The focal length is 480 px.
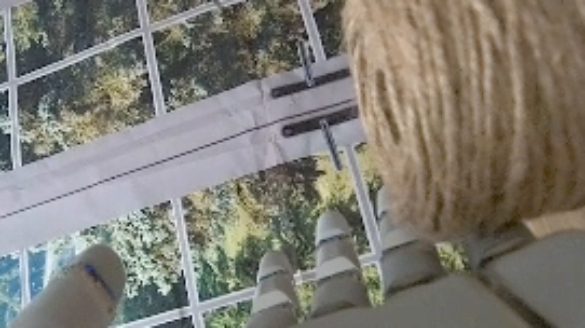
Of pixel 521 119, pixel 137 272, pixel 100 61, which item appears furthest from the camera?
pixel 100 61

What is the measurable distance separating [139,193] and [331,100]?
0.24 metres

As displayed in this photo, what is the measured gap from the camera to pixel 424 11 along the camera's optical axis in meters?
0.10

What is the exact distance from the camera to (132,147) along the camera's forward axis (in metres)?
0.56

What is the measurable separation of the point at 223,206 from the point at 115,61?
23.9cm

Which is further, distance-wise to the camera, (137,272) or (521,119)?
(137,272)

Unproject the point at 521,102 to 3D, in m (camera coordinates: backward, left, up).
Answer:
(-0.099, -0.044, 0.011)

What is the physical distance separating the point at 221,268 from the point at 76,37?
0.36 metres

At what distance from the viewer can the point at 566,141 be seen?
102 millimetres

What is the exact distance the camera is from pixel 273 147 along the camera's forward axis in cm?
54.1

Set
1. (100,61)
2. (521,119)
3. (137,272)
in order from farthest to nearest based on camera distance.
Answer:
1. (100,61)
2. (137,272)
3. (521,119)

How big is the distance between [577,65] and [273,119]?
1.513 feet

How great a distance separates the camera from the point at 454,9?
0.332 ft

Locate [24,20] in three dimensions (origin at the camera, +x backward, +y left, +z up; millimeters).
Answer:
(-655, 381, 186)

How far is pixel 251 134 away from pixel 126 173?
156 millimetres

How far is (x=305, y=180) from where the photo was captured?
0.53 m

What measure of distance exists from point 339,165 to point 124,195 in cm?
25.1

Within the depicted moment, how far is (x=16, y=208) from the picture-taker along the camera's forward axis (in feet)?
1.84

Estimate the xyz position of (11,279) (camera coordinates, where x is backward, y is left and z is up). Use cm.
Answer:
(-53.1, 33.3, -12.6)

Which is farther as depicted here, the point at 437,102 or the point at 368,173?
the point at 368,173

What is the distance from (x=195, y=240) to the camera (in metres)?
0.52

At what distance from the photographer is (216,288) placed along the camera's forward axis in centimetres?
50.2
